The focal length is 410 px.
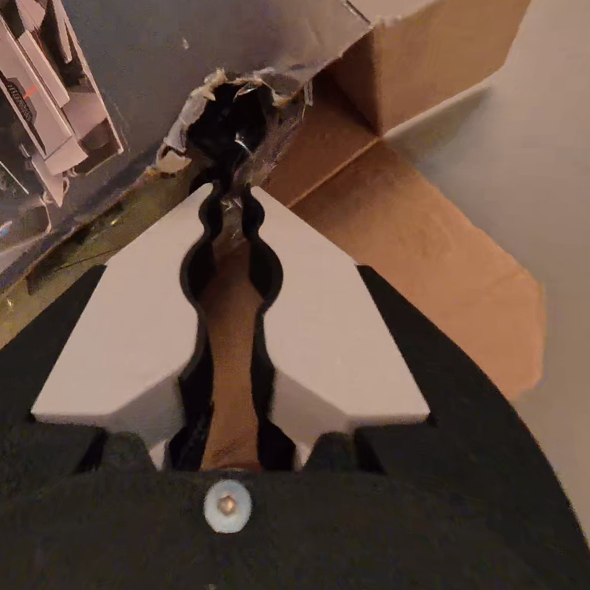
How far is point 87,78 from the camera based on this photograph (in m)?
0.113

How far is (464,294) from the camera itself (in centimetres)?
13.2

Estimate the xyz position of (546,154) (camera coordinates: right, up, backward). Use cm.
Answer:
(8.5, 5.0, -14.8)

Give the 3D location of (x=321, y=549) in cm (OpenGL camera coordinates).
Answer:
(0.2, -2.8, -5.3)

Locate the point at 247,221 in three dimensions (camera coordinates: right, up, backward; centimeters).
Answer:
(-1.5, 2.3, -12.1)

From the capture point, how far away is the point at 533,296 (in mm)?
123

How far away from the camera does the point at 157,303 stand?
82 mm

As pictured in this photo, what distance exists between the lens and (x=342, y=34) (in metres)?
0.092

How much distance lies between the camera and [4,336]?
7.64 inches

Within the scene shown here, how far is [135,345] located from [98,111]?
83 mm

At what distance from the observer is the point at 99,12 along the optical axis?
0.365 ft

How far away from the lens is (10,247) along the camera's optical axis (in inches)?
4.74

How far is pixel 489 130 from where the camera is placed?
151mm

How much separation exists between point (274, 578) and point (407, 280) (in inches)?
4.21
